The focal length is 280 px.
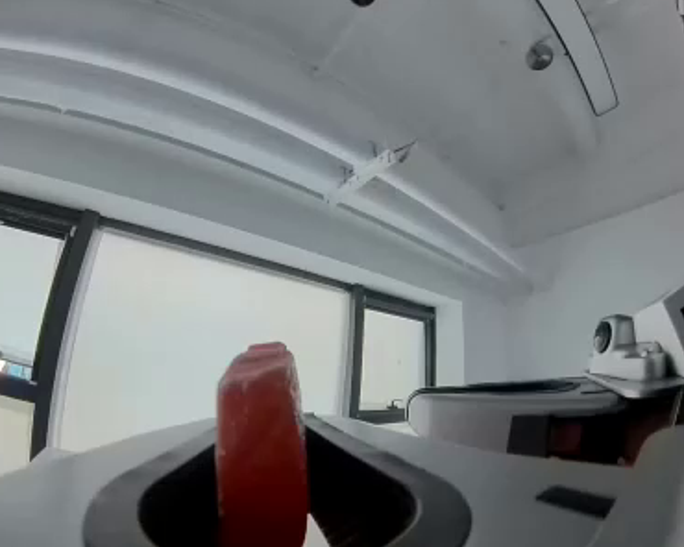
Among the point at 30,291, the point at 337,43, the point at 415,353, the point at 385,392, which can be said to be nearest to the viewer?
the point at 30,291

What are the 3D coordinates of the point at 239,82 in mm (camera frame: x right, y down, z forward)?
(-302, -634, 770)

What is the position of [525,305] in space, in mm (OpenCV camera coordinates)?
(1916, 315, 2794)

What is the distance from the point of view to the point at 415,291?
2016mm

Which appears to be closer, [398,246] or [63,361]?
[63,361]

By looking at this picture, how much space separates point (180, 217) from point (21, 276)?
2.842ft

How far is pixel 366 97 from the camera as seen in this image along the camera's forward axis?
1967mm

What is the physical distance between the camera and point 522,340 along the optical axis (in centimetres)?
270.5

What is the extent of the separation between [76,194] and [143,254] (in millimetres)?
438

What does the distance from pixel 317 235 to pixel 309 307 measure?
0.51 m

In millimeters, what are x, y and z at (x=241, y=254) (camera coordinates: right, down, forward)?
(-549, -111, 1464)

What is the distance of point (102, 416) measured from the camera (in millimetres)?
876

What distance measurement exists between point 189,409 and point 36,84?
5.070 ft

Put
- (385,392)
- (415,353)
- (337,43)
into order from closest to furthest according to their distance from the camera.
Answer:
1. (337,43)
2. (385,392)
3. (415,353)

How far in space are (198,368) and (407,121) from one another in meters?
2.35

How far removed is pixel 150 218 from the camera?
1.07 meters

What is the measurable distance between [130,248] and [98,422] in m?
0.87

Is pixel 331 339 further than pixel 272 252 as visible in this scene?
Yes

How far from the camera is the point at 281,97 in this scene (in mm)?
863

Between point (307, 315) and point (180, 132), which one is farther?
point (307, 315)

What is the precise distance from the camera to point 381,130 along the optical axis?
203.4 cm

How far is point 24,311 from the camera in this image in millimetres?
762

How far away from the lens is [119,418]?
925 mm
